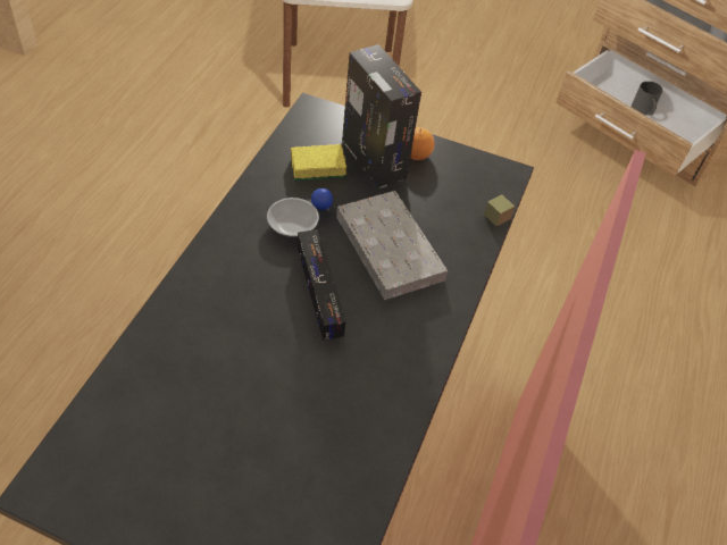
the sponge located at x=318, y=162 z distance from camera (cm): 156
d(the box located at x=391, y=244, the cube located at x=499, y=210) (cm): 22
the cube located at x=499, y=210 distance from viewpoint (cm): 151
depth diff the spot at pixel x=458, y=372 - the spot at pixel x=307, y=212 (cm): 78
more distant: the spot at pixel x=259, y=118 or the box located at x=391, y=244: spot at pixel x=259, y=118
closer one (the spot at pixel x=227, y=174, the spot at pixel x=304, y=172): spot at pixel x=304, y=172
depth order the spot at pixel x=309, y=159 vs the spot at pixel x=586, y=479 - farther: spot at pixel x=586, y=479
